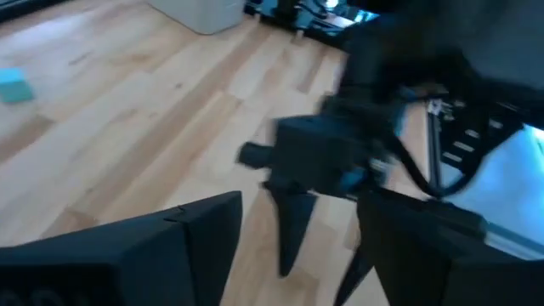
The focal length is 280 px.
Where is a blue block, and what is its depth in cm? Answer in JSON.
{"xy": [15, 90], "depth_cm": 34.3}
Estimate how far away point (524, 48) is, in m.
0.126
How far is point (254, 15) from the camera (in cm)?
64.7
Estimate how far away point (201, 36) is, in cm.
54.5
